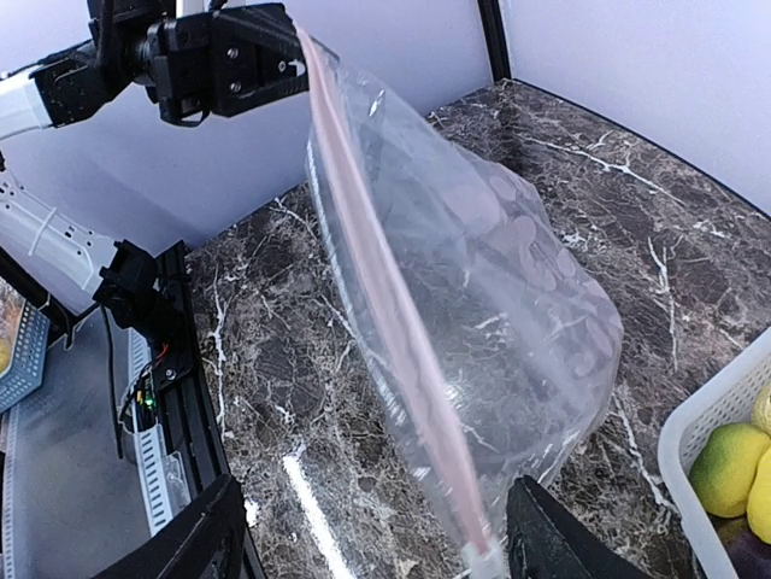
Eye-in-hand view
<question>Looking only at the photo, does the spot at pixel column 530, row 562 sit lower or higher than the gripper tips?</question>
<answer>The spot at pixel column 530, row 562 is lower in the photo.</answer>
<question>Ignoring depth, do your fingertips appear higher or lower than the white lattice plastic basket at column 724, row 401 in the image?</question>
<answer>In the image, the fingertips appear lower than the white lattice plastic basket at column 724, row 401.</answer>
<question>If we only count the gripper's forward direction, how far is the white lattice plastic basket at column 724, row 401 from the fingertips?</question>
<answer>Estimated 4 inches.</answer>
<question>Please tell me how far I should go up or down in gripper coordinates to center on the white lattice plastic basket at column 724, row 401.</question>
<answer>Shift 3 inches down.</answer>
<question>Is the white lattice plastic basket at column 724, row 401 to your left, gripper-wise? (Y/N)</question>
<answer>N</answer>
